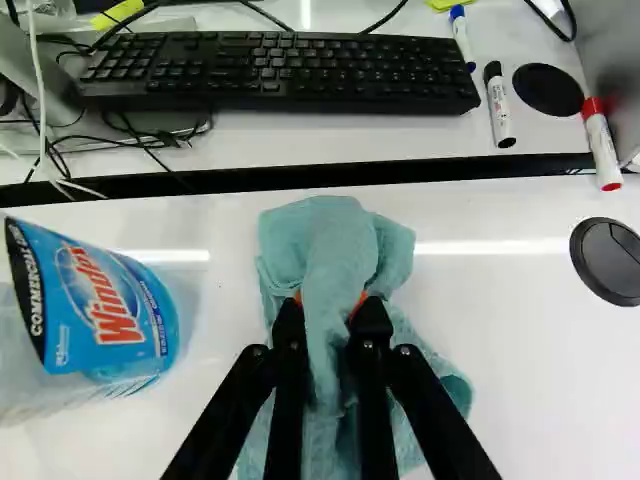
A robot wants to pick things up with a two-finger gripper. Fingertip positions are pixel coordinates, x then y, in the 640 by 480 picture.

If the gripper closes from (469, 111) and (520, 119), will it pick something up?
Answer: No

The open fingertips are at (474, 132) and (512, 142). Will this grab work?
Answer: No

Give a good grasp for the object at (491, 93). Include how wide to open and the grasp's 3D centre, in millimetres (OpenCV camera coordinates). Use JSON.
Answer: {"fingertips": [[475, 103], [512, 109]], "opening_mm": 42, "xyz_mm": [192, -165, 272]}

